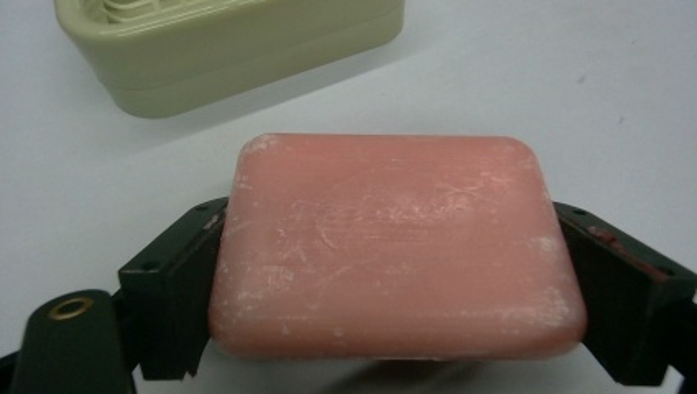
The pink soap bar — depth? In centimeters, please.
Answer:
6.9 centimeters.
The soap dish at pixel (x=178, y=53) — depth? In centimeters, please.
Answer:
11.4 centimeters.
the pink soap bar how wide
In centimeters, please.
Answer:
My estimate is 4.7 centimeters.
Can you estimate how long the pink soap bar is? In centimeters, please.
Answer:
That's around 6.9 centimeters.
